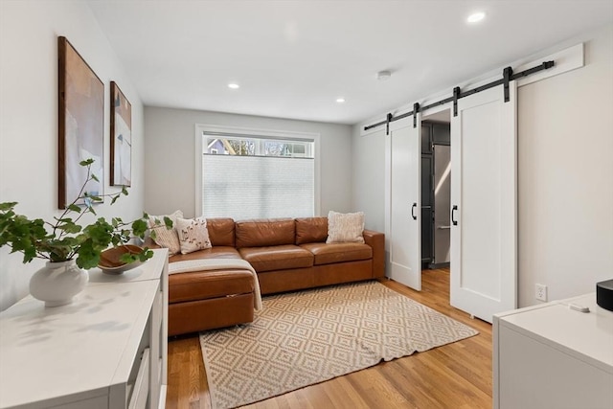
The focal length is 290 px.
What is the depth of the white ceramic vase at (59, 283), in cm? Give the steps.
Edge pixels: (29, 281), (88, 281)
Real size ≈ 17.7 cm
Apparent size = 88 - 29 = 59 px
Depth = focal length * real size / apparent size = 290 * 17.7 / 59 = 87.0 cm
